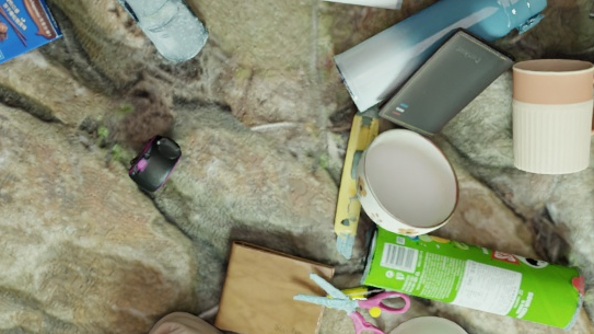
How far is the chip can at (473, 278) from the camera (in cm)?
108.0
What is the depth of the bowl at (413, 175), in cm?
104.8
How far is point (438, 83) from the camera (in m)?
1.005
